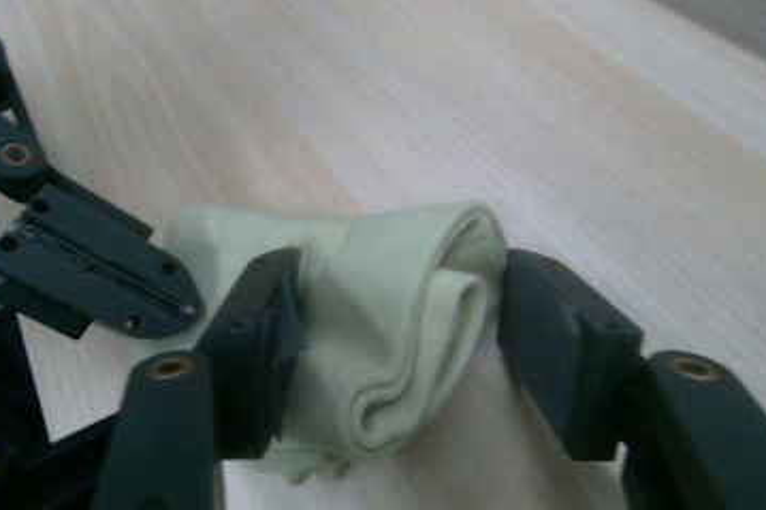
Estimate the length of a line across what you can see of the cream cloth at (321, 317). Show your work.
Actual size ~ 5.2 cm
Opposite edges: (321, 219), (323, 469)
Size in pixels = sqrt((323 - 321)**2 + (469 - 219)**2) = 250 px
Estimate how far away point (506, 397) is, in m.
0.105
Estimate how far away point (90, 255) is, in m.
0.093
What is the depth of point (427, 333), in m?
0.080
